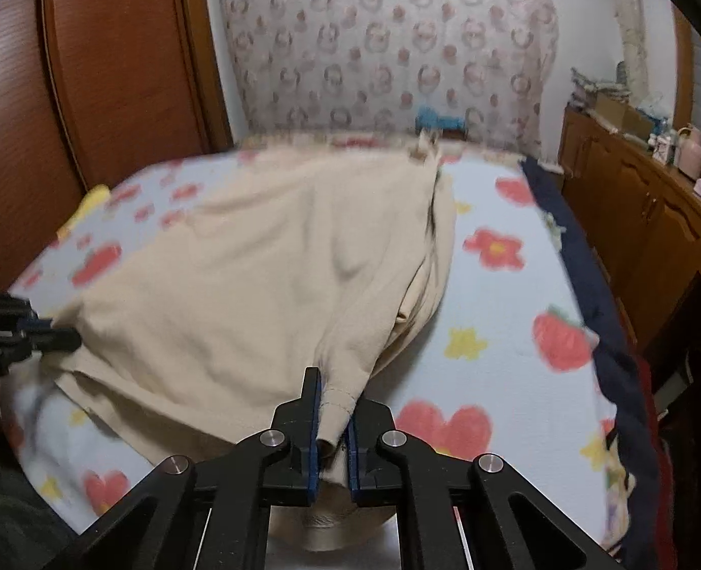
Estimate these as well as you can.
How far away from the viewer does pixel <543, 365> sit? Use cm.

It's 15.8 cm away.

Let me know the depth of pixel <327, 295>. Use cm.

Depth: 19.4 cm.

How far away from the viewer does pixel <410, 492> sit? Use cm.

6.1 cm.

Depth reading at pixel <95, 386>? Use cm.

Maybe 15.9 cm.

Pixel <208, 122> vs pixel <497, 112>: is the first one farther from the camera?

Nope

Depth to pixel <340, 528>, please. Use cm.

Around 9.9 cm.

Calculate the distance from pixel <410, 492> to pixel <327, 295>. Use cm.

Roughly 14.2 cm.

